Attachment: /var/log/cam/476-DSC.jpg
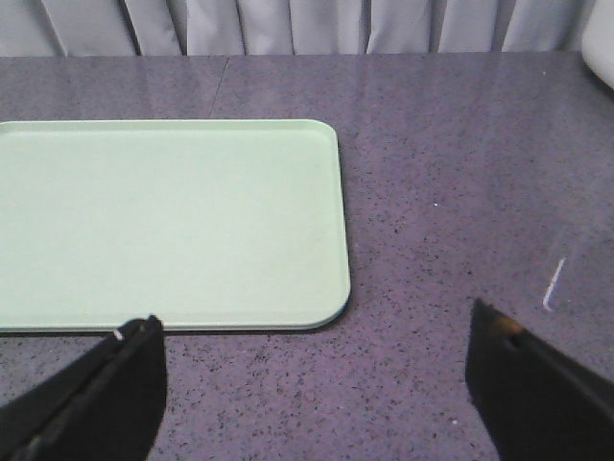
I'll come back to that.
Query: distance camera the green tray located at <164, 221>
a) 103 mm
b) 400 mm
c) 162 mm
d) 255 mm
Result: b
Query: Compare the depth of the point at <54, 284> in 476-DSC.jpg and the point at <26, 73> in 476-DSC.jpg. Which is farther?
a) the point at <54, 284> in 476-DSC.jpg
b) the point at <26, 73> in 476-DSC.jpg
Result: b
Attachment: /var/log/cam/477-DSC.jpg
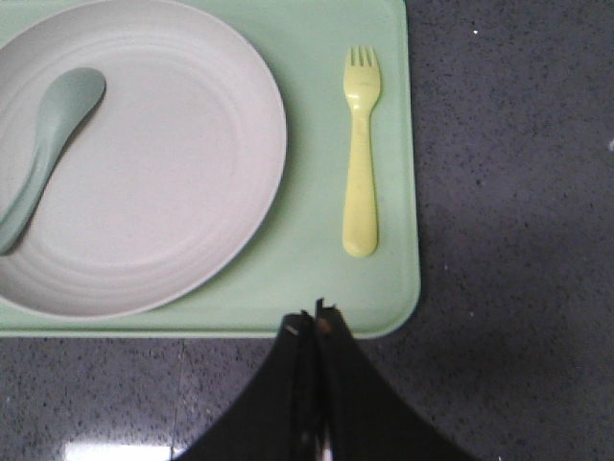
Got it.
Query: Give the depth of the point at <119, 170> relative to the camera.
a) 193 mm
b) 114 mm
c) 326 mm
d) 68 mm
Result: c
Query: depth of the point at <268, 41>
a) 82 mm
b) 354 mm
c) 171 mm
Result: b
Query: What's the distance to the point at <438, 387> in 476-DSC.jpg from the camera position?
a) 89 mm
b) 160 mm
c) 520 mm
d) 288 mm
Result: d
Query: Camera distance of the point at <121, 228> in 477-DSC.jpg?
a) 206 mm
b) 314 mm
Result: b
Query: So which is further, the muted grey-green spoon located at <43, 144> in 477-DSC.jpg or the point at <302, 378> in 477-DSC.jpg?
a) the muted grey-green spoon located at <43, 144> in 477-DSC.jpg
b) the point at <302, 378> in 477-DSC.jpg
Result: a
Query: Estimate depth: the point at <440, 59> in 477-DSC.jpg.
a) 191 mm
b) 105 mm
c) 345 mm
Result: c
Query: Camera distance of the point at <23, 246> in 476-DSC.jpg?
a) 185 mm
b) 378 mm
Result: b
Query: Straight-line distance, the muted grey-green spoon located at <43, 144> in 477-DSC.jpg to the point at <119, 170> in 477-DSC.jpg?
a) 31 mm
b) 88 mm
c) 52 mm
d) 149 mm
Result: c
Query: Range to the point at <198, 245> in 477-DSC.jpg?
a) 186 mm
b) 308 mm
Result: b
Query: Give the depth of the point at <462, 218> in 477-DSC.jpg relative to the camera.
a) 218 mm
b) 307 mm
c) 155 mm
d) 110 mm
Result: b
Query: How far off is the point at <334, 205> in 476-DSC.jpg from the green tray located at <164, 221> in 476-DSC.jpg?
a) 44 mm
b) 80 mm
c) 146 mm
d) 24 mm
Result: c
